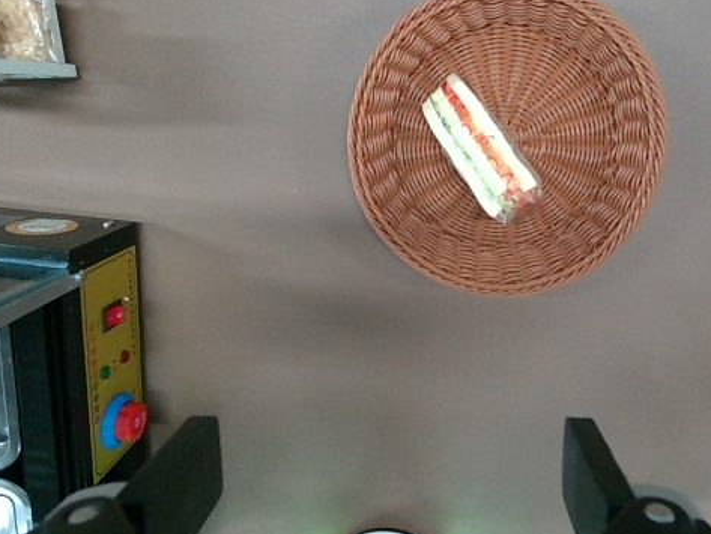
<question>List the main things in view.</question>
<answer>Wicker basket, wrapped sandwich, black machine with yellow panel, part of a blue-grey tray, gripper fingers</answer>
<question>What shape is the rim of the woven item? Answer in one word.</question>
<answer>Round</answer>
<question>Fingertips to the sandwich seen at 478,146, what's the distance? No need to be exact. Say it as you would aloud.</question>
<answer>three hundred sixty-six millimetres</answer>
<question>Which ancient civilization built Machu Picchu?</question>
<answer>The Inca civilization built Machu Picchu.</answer>
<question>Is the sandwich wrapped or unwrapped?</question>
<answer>Wrapped in clear plastic</answer>
